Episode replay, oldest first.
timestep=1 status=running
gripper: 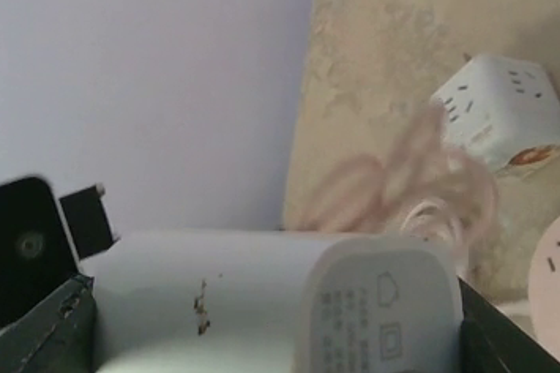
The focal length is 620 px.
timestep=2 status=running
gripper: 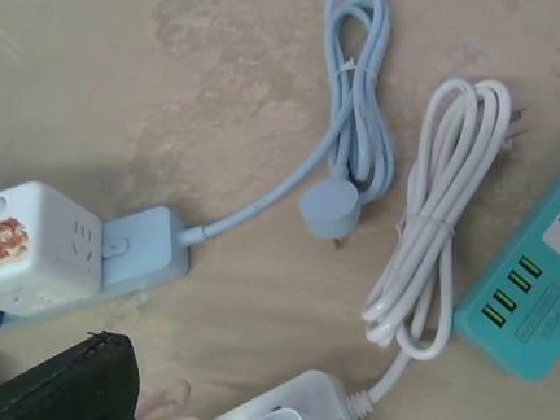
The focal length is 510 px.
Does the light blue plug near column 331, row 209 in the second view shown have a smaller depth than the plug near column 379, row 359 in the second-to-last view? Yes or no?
no
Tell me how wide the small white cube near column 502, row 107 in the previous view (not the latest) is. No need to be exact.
3 inches
